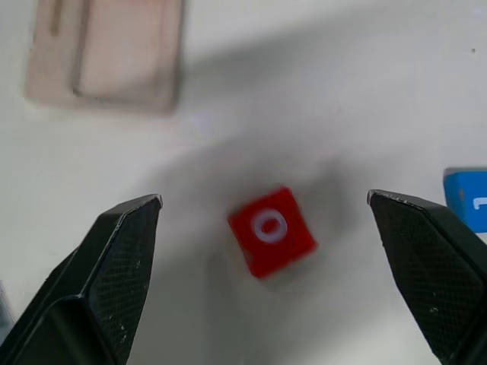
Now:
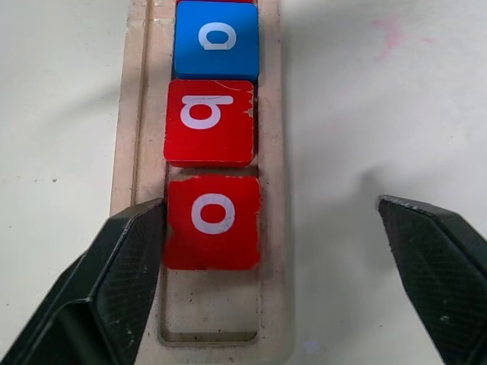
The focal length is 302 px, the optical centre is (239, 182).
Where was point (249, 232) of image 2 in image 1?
moved
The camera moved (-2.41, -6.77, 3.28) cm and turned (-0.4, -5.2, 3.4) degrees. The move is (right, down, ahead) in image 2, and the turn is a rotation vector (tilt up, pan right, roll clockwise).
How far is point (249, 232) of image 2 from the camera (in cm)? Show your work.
Same point in image 1: it moved, so can't triangulate
Depth by eye ≈ 10.0 cm
